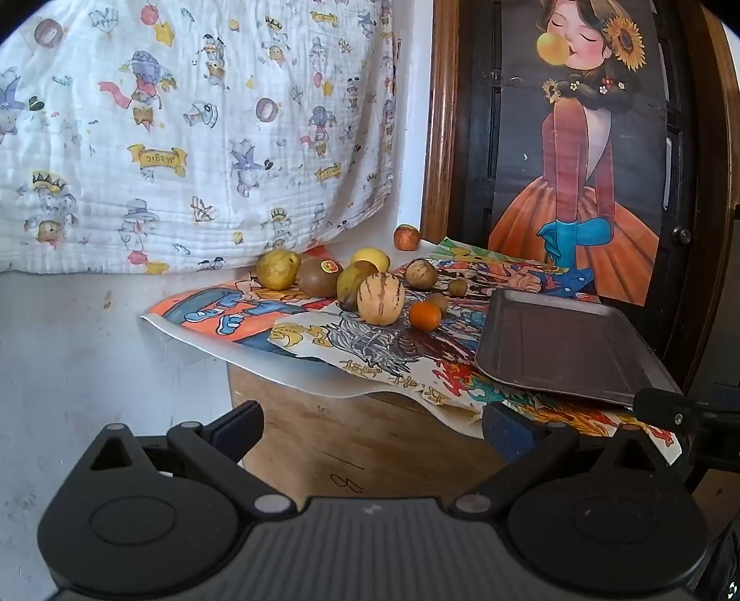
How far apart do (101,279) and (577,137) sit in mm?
1181

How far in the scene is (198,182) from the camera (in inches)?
12.36

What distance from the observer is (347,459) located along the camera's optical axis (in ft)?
1.34

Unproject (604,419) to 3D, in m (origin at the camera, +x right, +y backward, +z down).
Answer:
(0.162, -0.192, 0.069)

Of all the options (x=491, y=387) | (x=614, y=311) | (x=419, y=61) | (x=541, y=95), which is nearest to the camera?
(x=491, y=387)

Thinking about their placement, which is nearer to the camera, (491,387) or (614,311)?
(491,387)

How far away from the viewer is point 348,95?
19.53 inches

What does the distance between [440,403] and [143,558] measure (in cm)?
19.0

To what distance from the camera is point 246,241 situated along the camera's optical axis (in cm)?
39.6

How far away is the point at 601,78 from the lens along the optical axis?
69.8cm

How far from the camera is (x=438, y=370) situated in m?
0.25

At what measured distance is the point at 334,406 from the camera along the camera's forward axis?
0.38 meters

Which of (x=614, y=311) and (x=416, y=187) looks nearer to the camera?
(x=614, y=311)

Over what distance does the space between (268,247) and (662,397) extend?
44.6cm

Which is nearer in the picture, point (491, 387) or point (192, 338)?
point (491, 387)

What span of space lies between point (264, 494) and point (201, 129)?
37.4 cm

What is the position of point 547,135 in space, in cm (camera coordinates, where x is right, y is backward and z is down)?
(54.2, -84.8, -57.4)

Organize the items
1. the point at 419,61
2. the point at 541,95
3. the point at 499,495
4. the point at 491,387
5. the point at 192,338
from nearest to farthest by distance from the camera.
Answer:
1. the point at 499,495
2. the point at 491,387
3. the point at 192,338
4. the point at 419,61
5. the point at 541,95

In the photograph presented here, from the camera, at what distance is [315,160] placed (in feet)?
1.57

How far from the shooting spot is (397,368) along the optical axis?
9.41 inches

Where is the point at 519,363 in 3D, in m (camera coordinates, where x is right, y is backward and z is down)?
(0.133, -0.289, 0.039)

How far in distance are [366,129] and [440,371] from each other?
56.8cm

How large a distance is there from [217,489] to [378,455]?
1.116ft
